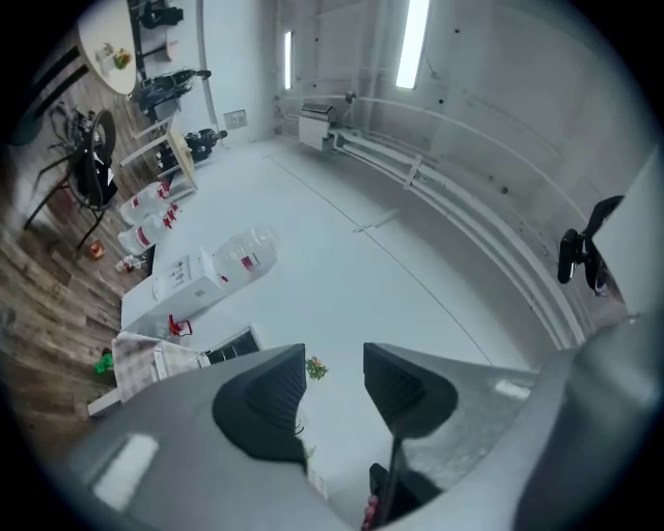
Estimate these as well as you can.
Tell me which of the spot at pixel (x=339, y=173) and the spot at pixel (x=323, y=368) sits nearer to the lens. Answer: the spot at pixel (x=323, y=368)
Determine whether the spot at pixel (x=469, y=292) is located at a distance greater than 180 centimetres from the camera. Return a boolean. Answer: false
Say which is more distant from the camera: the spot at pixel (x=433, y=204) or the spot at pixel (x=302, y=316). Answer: the spot at pixel (x=433, y=204)
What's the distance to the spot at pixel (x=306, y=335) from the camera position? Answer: 91.3 centimetres
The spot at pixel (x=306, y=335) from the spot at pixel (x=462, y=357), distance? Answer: 112.0 centimetres
